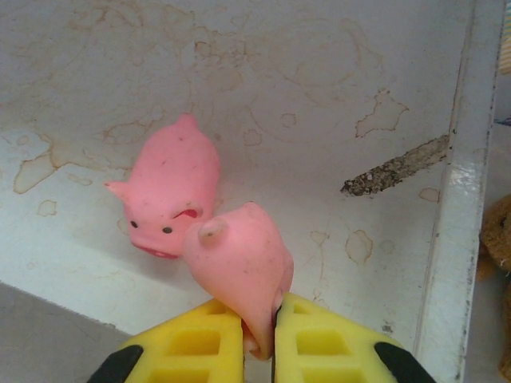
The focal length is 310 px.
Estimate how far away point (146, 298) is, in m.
0.115
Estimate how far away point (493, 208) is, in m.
0.409
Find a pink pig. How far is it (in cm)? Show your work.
Location: (168, 195)
Edges: (129, 233), (213, 146)
Size in pixels = √((213 − 129)² + (233 − 146)²) = 121 px
Physical size ≈ 4.1 cm
Depth = focal length × physical size / size in pixels = 310 × 4.1 / 121 = 10.5 cm
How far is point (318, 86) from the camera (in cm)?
13.9
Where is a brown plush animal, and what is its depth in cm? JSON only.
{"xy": [496, 227], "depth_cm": 38.3}
